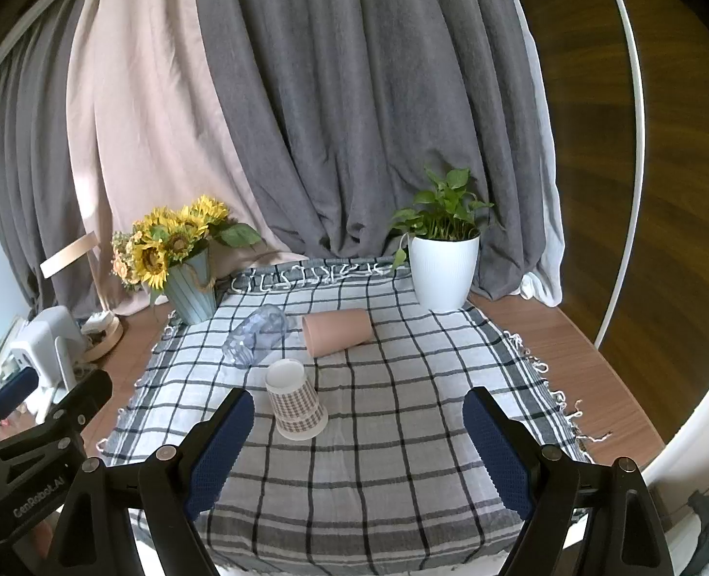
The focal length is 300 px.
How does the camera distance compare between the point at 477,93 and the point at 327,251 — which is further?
the point at 327,251

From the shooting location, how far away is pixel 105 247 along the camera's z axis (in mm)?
673

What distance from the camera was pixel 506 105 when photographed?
0.444m

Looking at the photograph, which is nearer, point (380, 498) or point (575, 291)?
point (380, 498)

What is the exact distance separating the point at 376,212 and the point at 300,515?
0.583m

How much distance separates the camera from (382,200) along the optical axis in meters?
0.640

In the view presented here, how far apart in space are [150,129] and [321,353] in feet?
2.215

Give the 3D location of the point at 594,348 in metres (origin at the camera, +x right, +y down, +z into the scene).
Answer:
(0.467, 0.108, 0.434)

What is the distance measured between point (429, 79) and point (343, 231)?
0.410m

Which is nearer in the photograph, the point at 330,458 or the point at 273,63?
the point at 330,458

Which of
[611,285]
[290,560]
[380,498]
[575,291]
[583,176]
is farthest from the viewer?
[575,291]

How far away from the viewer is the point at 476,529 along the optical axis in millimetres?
218

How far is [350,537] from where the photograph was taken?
0.232 metres

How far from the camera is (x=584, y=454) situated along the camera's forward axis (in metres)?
0.259

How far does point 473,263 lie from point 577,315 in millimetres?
262

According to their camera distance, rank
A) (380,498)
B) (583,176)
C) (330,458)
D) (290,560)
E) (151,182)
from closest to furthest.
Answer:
(290,560) → (380,498) → (330,458) → (583,176) → (151,182)

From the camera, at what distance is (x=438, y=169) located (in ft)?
1.976

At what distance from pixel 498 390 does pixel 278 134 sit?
2.070 feet

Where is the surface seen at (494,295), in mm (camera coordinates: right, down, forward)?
(311, 12, 612)

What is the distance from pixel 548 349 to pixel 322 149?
2.008 ft

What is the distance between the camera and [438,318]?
570mm

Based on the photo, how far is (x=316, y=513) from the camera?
26.1cm

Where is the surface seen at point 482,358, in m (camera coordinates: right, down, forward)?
(0.214, 0.114, 0.456)
